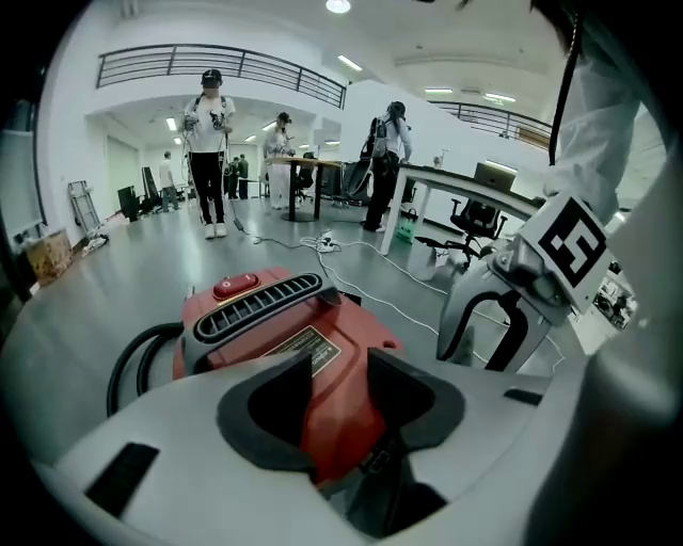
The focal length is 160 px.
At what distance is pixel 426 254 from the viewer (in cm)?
101.9

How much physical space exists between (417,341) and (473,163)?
12.989 ft

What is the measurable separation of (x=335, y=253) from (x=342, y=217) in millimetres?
1492

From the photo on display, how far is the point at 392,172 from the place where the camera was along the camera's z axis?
1.617 m

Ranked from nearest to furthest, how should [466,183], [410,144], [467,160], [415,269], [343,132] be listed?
[466,183], [415,269], [410,144], [467,160], [343,132]

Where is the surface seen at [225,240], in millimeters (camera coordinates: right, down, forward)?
(-1112, -318, 1333)

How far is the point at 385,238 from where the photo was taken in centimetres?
135.4

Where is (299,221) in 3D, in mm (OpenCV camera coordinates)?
(-572, -709, 2079)

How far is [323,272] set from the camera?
3.461ft

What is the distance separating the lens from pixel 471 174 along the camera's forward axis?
8.287 feet

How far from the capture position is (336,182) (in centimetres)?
405.1

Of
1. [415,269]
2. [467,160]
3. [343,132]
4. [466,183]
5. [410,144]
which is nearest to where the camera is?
[466,183]

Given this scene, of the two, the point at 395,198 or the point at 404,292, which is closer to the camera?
the point at 404,292

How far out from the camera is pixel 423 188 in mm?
3326

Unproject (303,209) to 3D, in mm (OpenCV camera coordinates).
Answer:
(-708, -1197, 2836)

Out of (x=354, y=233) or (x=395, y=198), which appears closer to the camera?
(x=395, y=198)

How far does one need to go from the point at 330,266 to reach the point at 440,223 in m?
3.389

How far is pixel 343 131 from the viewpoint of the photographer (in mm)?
4030

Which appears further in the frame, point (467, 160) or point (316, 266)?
point (467, 160)

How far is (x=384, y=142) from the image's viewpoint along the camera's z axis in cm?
139.9

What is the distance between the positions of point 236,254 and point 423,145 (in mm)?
4306

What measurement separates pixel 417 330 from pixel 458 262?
1.373 m

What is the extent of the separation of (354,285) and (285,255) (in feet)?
1.967
